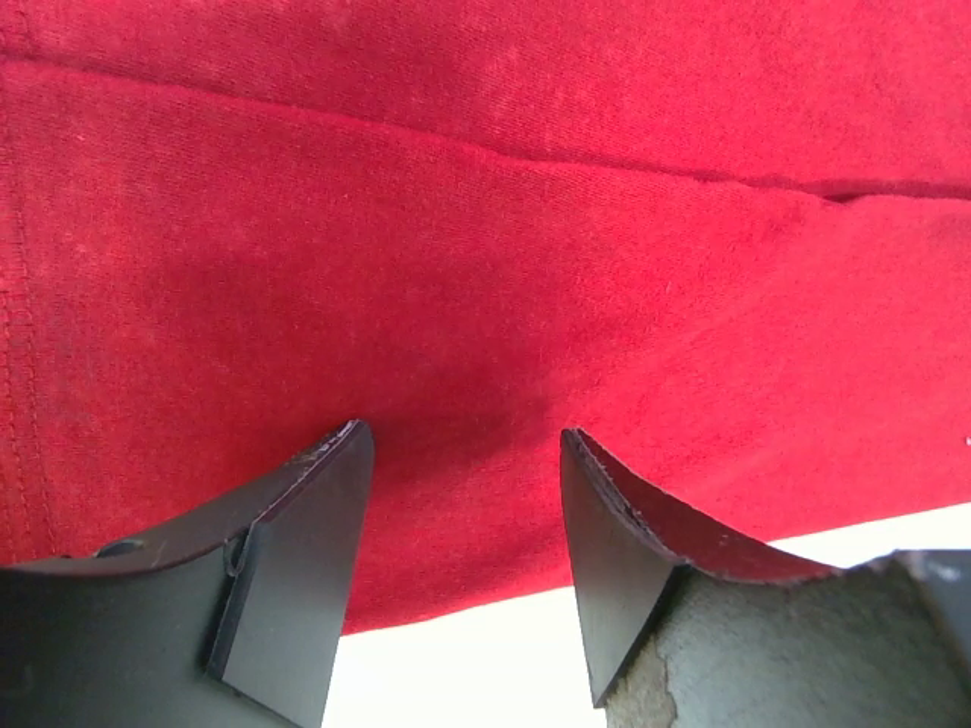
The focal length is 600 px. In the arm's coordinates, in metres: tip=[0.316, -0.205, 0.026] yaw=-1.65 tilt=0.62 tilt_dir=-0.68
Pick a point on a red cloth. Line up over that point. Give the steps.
Red cloth: pixel (474, 226)
Spot straight below the gripper: (450, 423)
Error right in the picture: about 0.006 m
Error up in the picture: about 0.051 m
Picture right, in the arm's axes = (cos(yaw), sin(yaw)) = (cos(-1.65), sin(-1.65)) = (-0.079, -0.997)
Picture up, in the arm's axes = (-sin(yaw), cos(yaw)) = (0.997, -0.079)
Move = error right * picture right + error up * picture up = 0.006 * (-0.079, -0.997) + 0.051 * (0.997, -0.079) = (0.050, -0.010) m
Target = tip + move = (0.316, -0.205) + (0.050, -0.010) = (0.366, -0.215) m
Distance to move = sqrt(0.050^2 + (-0.010)^2) = 0.051 m
Lined up before the move (within 0.02 m)? 0.051 >= 0.02, so no
